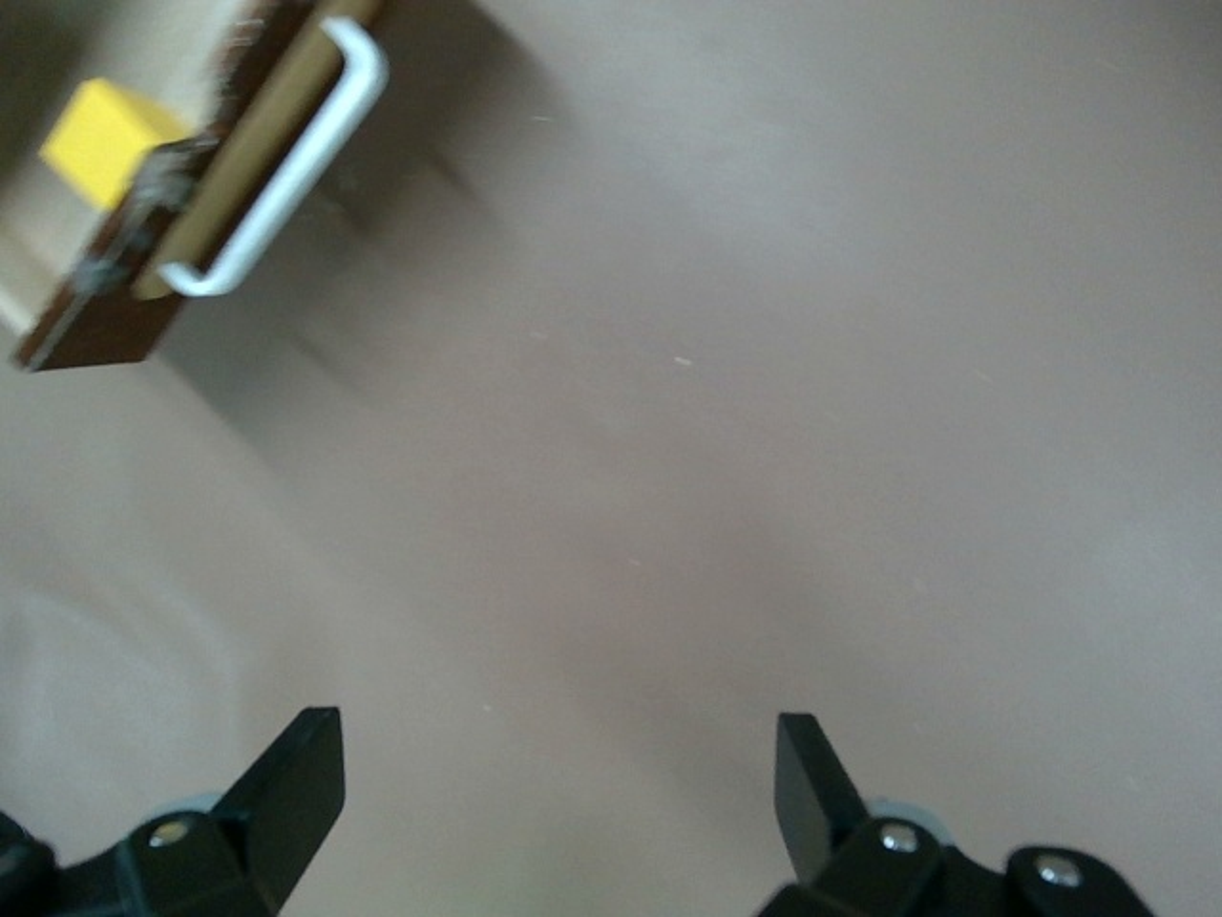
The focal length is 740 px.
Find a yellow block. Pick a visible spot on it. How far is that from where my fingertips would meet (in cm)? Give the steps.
Where the fingertips would meet: at (567, 730), depth ~ 16.4 cm
Yellow block: at (107, 128), depth ~ 37.2 cm
Ahead = object depth - fingertip depth = 37.2 - 16.4 = 20.8 cm
Right of the fingertips ~ -24.8 cm
Down from the fingertips ~ -22.9 cm
Distance = sqrt(ahead**2 + right**2 + down**2) = sqrt(20.8**2 + (-24.8)**2 + (-22.9)**2) = 39.6 cm
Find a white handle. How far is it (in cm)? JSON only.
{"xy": [363, 81], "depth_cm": 37.0}
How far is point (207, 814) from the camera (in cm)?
11.3
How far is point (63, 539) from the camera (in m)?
0.634
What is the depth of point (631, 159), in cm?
49.2
